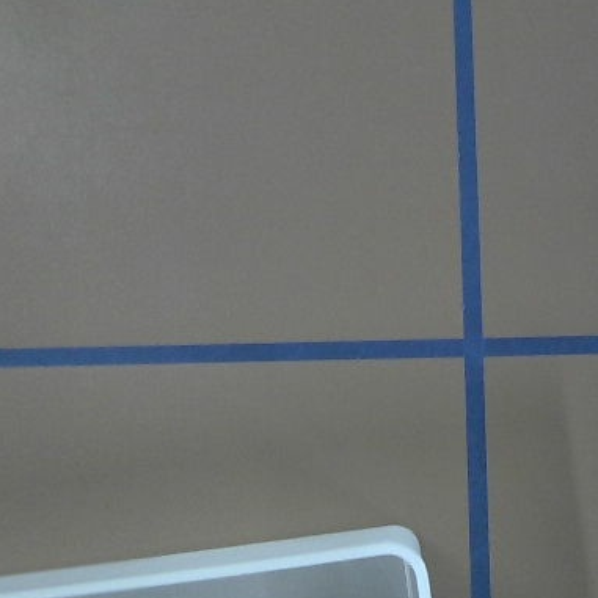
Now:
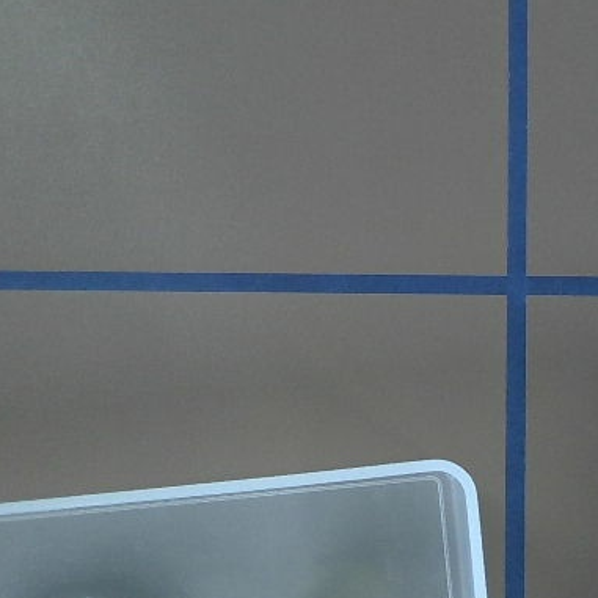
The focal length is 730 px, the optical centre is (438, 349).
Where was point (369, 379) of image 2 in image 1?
[331, 445]
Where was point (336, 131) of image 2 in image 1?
[291, 198]
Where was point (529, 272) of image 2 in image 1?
[486, 334]
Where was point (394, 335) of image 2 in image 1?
[355, 400]
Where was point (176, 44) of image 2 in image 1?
[129, 116]
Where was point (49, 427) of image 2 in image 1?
[15, 503]
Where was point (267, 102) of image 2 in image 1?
[221, 172]
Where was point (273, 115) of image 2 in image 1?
[228, 184]
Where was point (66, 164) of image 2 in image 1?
[23, 239]
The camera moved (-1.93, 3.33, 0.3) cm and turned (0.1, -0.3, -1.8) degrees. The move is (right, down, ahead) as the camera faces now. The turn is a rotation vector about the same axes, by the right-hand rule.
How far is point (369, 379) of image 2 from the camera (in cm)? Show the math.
Match in image 1: (331, 445)
Lens distortion: small
Corrected for the turn = (331, 445) rotated by (-0.1, 0.3, 1.8) degrees = (332, 443)
Parallax in y = 443 - 379 = 64 px
Pixels from centre = 443 - 349 = 94 px
Depth = (focal length × move down - pixels from centre × move ahead) / parallax = (730 × 3.33 - 94 × 0.3) / 64 = (2430.9 - 28.2) / 64 = 2402.7 / 64 = 37.5 cm
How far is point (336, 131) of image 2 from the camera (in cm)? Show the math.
Match in image 1: (291, 198)
Lens distortion: small
Corrected for the turn = (291, 198) rotated by (-0.1, 0.3, 1.8) degrees = (300, 195)
Parallax in y = 195 - 131 = 64 px
Pixels from centre = 195 - 349 = -154 px
Depth = (focal length × move down - pixels from centre × move ahead) / parallax = (730 × 3.33 - (-154) × 0.3) / 64 = (2430.9 - (-46.2)) / 64 = 2477.1 / 64 = 38.7 cm
